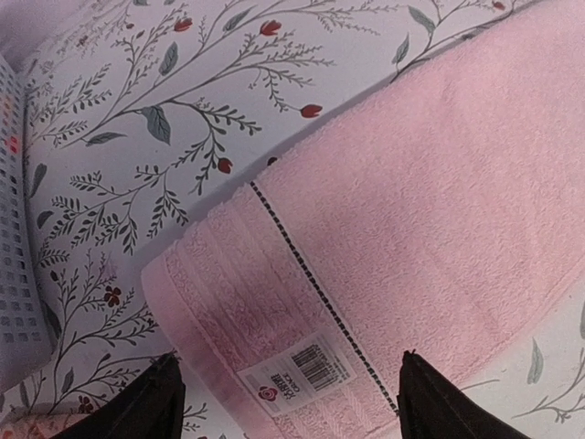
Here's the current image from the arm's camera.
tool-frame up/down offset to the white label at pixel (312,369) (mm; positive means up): -36
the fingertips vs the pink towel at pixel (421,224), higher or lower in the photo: lower
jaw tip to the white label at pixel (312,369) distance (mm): 46
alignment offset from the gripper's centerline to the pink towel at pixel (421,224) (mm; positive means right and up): [63, 22]
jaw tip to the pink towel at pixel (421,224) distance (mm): 92
